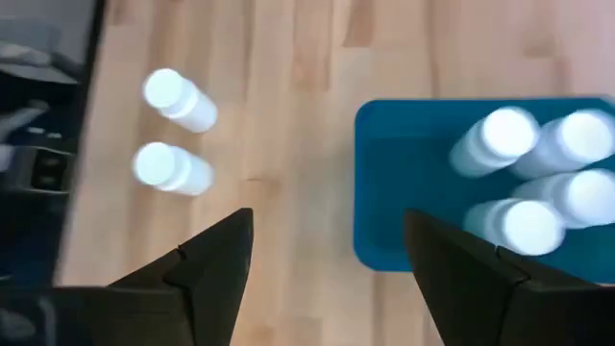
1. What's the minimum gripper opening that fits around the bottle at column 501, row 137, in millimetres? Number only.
40
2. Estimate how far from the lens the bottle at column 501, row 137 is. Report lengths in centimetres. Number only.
22.4
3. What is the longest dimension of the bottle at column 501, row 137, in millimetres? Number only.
76
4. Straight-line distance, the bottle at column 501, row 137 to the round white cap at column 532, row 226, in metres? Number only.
0.064
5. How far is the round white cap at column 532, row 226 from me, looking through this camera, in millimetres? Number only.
206
